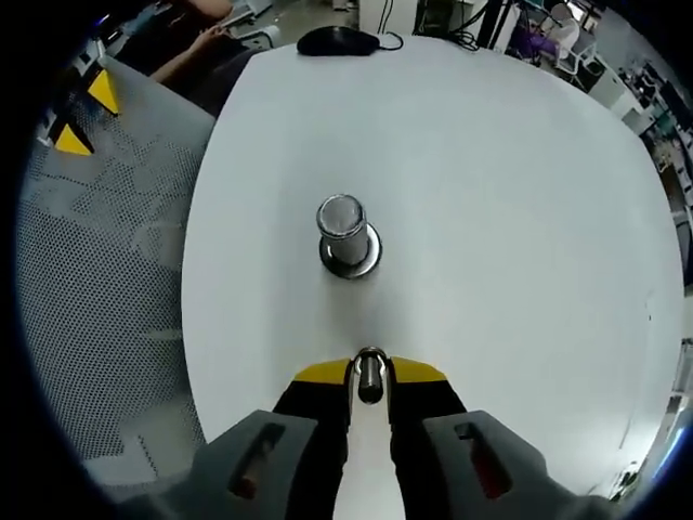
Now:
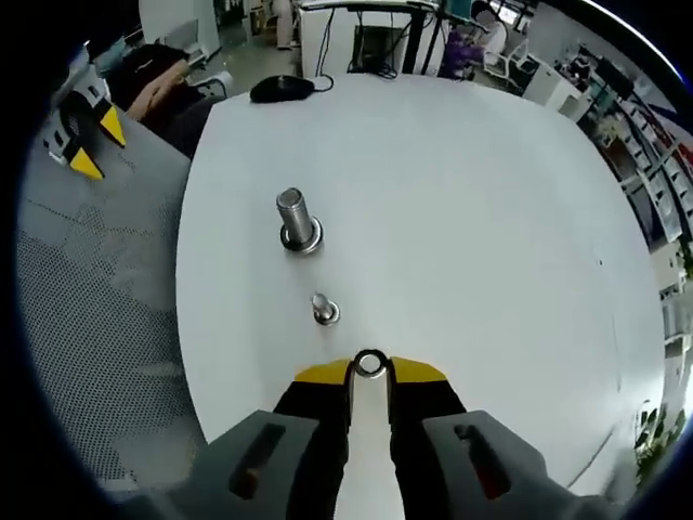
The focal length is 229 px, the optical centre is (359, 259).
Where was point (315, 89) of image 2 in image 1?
[380, 46]
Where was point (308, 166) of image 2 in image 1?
[368, 140]
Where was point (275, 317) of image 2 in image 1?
[304, 348]
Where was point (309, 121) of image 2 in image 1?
[371, 83]
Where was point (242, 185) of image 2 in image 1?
[275, 155]
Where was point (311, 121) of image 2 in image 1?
[374, 83]
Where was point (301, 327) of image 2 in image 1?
hidden
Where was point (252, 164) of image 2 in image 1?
[293, 127]
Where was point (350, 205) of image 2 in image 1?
[421, 206]
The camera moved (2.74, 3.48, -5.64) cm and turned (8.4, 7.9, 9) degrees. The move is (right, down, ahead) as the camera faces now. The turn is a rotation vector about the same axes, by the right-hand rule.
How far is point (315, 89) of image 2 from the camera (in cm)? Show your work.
Match in image 1: (380, 46)
Lens distortion: too large to triangulate
Depth ≈ 31.5 cm
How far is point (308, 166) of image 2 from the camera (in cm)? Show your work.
Match in image 1: (368, 140)
Lens distortion: too large to triangulate
Depth ≈ 24.4 cm
